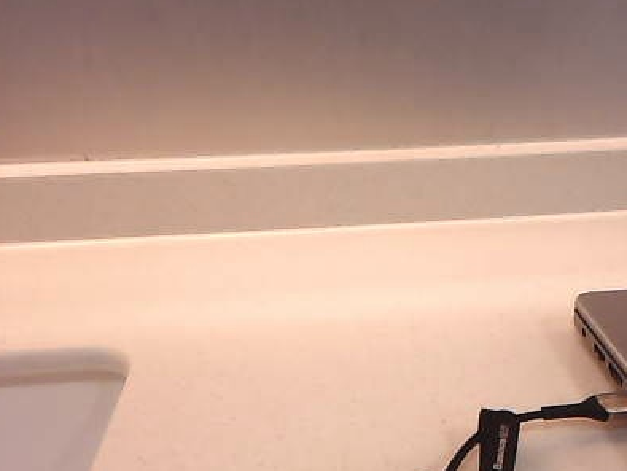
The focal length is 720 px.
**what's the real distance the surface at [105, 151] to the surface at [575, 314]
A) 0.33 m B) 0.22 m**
A

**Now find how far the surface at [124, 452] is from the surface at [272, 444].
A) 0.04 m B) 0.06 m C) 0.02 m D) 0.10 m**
B

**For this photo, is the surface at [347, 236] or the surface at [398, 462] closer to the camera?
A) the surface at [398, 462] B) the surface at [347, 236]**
A

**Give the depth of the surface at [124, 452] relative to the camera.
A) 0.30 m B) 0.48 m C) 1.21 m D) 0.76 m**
A

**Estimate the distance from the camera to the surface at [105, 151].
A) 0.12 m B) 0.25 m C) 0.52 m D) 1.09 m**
C

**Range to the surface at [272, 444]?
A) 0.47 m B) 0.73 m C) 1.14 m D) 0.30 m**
D

